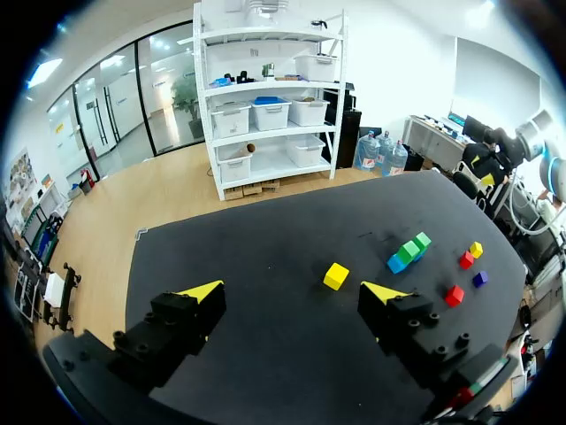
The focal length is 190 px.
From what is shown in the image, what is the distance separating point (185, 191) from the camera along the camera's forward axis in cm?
168.5

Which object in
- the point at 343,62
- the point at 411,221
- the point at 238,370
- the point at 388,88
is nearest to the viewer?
the point at 238,370

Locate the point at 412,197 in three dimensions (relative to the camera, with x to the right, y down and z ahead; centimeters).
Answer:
(38.4, -5.9, 49.8)

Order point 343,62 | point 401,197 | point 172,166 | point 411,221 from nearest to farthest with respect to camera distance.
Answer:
point 411,221 → point 401,197 → point 343,62 → point 172,166

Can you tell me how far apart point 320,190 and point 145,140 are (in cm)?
328.7

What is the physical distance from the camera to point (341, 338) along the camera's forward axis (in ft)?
0.765

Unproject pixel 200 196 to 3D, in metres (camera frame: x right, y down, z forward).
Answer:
(-0.877, -0.197, 1.637)

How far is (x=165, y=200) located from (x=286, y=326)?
1872mm

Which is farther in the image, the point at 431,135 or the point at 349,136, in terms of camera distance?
the point at 431,135

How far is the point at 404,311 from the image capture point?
0.200 feet

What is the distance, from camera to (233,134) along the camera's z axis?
1.271m

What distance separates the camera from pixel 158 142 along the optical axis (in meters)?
2.328

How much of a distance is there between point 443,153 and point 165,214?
144.79 inches

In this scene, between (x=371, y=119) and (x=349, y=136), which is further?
(x=371, y=119)

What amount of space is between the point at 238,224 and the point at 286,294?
19.2cm

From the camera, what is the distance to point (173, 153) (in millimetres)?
2402

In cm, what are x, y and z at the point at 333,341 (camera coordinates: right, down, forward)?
(6.4, 18.9, 23.1)

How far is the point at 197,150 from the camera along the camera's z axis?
2.423 metres

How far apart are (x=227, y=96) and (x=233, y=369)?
6.007 ft

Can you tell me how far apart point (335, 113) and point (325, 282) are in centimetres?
163.0

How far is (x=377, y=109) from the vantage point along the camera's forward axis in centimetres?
187.8

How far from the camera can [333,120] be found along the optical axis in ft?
5.066

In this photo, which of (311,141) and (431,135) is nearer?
(311,141)
